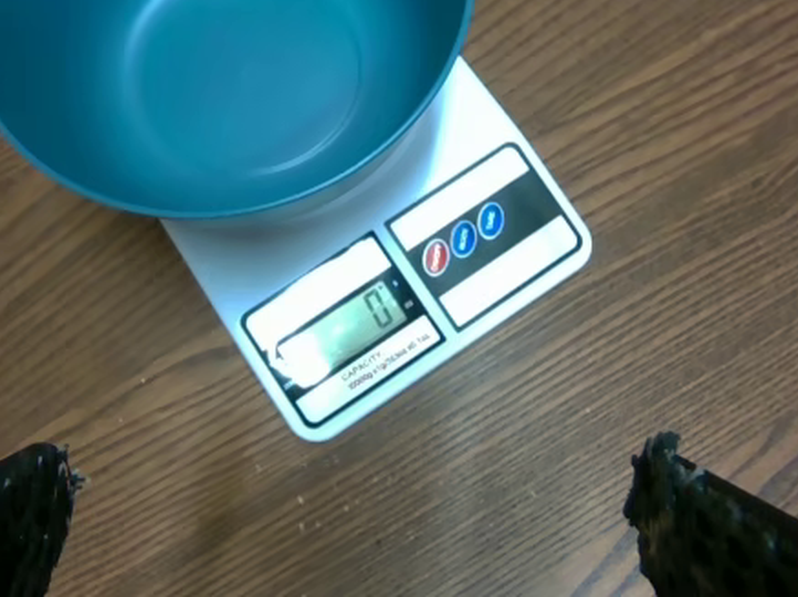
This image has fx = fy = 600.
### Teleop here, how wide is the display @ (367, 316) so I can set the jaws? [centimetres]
~2 cm

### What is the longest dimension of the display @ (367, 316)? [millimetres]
~54 mm

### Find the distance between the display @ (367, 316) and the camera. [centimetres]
~25 cm

